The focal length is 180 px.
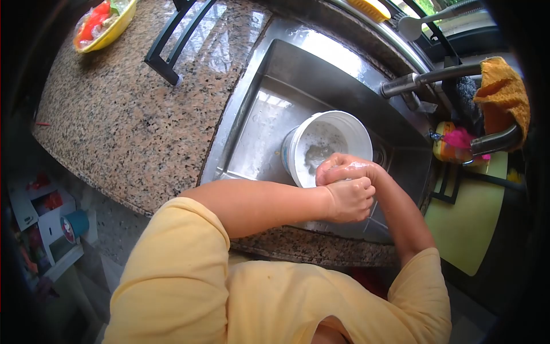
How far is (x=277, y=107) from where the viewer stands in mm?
535

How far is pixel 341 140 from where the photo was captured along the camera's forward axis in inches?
19.29

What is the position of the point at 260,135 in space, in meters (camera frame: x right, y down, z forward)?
(-0.034, -0.114, 0.528)

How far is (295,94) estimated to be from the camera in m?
0.551

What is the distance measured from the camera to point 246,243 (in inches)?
14.09

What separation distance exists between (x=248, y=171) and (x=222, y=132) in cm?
23.0

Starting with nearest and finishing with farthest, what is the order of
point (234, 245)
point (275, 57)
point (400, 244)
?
point (400, 244) < point (234, 245) < point (275, 57)

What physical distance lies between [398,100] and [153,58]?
57.8cm

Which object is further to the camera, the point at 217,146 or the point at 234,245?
the point at 234,245

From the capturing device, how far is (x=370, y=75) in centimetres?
35.5

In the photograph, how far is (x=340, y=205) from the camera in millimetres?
275

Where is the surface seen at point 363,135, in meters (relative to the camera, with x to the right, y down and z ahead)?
(0.234, -0.095, 0.400)

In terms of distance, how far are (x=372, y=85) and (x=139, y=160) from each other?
1.907 feet

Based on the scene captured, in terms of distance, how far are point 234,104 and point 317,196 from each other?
225mm

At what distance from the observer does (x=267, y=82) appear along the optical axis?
528mm

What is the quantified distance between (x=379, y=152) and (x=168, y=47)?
0.805 metres

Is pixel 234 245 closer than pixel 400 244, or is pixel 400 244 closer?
pixel 400 244

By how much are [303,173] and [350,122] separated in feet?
0.622

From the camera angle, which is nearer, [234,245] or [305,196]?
[305,196]

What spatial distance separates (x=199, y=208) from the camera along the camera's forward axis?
6.26 inches

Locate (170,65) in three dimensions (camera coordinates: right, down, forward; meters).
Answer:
(-0.175, -0.184, 0.225)

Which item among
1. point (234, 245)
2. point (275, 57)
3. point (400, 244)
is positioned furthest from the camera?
point (275, 57)

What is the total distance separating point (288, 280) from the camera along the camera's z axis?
19.3 cm
